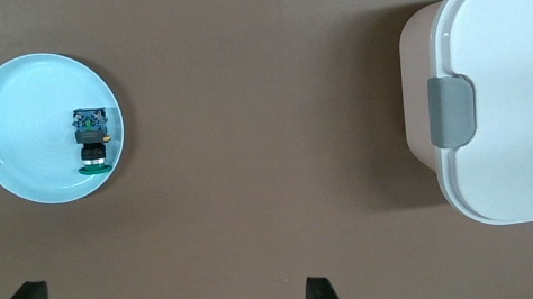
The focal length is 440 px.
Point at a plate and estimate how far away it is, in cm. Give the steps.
Position in the image: (27, 147)
Edge pixels: (47, 54), (47, 202)
Size in pixels = 202 - 54 = 148 px
Actual size ≈ 18.3 cm
Depth = focal length * actual size / size in pixels = 440 * 18.3 / 148 = 54.4 cm
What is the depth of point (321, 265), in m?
0.569
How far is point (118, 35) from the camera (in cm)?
51.8
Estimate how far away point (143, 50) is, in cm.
52.1
